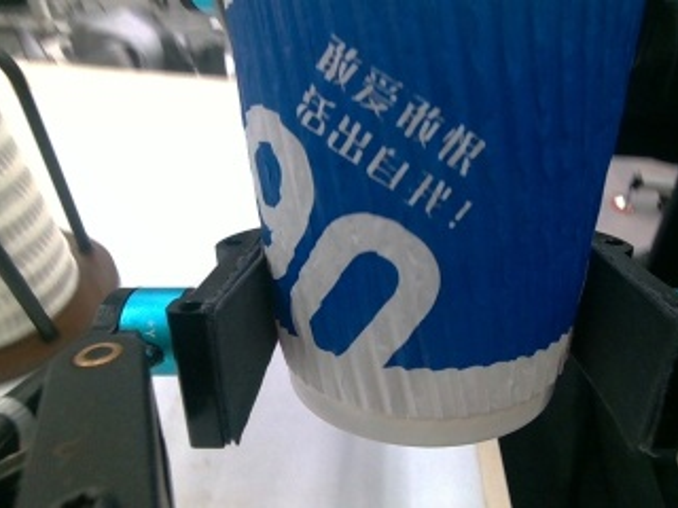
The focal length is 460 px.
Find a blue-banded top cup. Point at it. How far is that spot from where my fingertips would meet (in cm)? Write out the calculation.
Where the fingertips would meet: pixel (416, 284), depth ~ 11.4 cm
Blue-banded top cup: pixel (431, 106), depth ~ 6.0 cm
Ahead = object depth - fingertip depth = 6.0 - 11.4 = -5.4 cm
Right of the fingertips ~ -0.3 cm
Down from the fingertips ~ -2.7 cm
Straight-line distance = sqrt(ahead**2 + right**2 + down**2) = sqrt((-5.4)**2 + (-0.3)**2 + (-2.7)**2) = 6.0 cm
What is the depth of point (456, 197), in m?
0.066
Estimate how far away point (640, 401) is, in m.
0.076
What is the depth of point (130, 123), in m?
0.414
